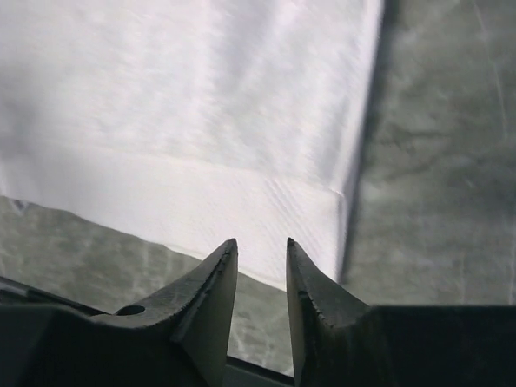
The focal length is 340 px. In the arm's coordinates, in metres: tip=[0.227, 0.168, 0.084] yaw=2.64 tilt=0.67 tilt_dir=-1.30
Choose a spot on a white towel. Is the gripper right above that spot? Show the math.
White towel: pixel (189, 125)
Going straight down, the gripper lands at: (321, 196)
Offset right in the picture ~ -0.090 m
Offset up in the picture ~ 0.036 m
Picture right, in the arm's axes = (cos(yaw), sin(yaw)) = (cos(2.64), sin(2.64)) = (-0.877, 0.481)
Picture up, in the arm's axes = (-sin(yaw), cos(yaw)) = (-0.481, -0.877)
Move = offset right * picture right + offset up * picture up = -0.090 * (-0.877, 0.481) + 0.036 * (-0.481, -0.877) = (0.062, -0.075) m
Target = tip + move = (0.227, 0.168) + (0.062, -0.075) = (0.289, 0.093) m
Length of the move = sqrt(0.062**2 + (-0.075)**2) = 0.097 m
Lined up (within 0.02 m)? 0.097 >= 0.02, so no
